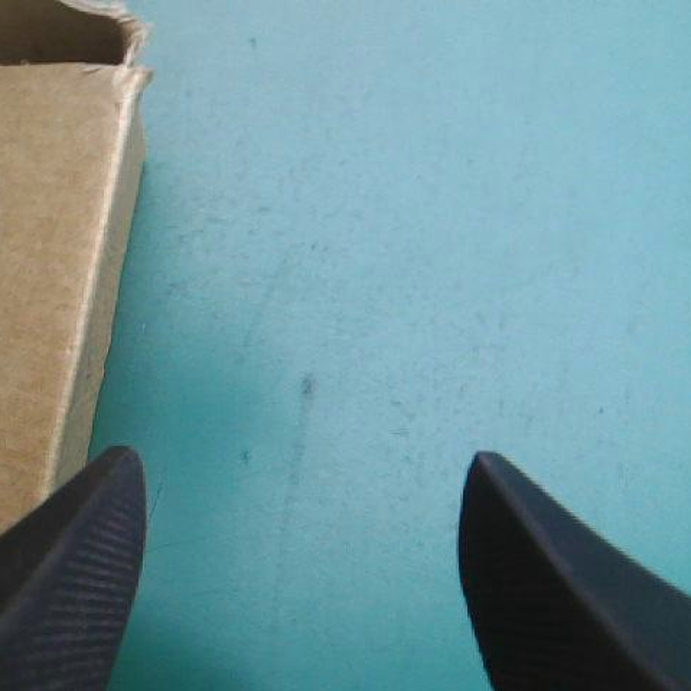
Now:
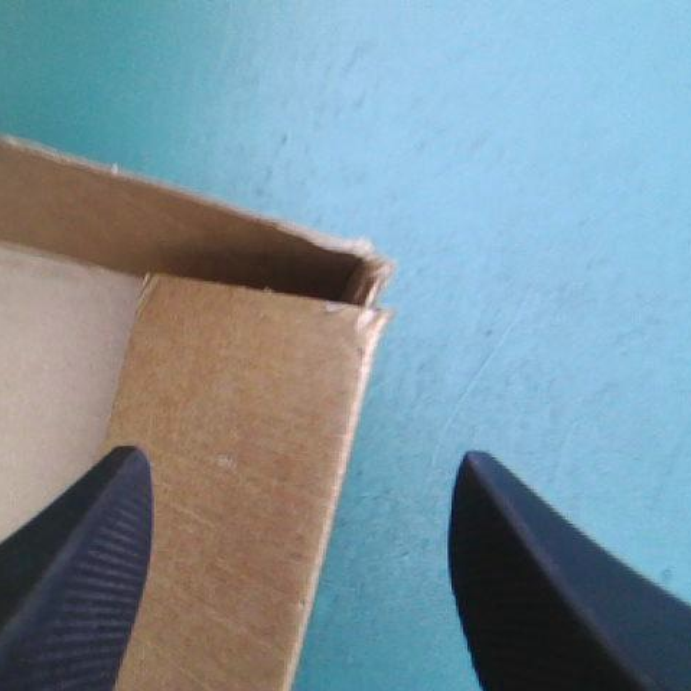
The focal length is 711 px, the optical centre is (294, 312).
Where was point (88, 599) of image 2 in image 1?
on the gripper
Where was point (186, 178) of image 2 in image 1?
out of view
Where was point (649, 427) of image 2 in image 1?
[216, 323]
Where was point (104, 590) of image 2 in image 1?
on the gripper
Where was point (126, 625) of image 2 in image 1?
on the gripper
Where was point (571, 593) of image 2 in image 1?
on the gripper
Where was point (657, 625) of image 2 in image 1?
on the gripper
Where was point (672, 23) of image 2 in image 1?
out of view
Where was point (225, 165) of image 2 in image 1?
out of view
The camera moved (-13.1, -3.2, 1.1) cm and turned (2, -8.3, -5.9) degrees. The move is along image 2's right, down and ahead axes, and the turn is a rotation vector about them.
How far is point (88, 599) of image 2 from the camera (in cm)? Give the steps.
Same point in image 1: it moves with the camera, so can't triangulate
Depth by eye ≈ 9.0 cm
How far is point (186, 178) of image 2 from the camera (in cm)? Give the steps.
Same point in image 1: out of view, so can't triangulate
Depth by eye ≈ 28.1 cm
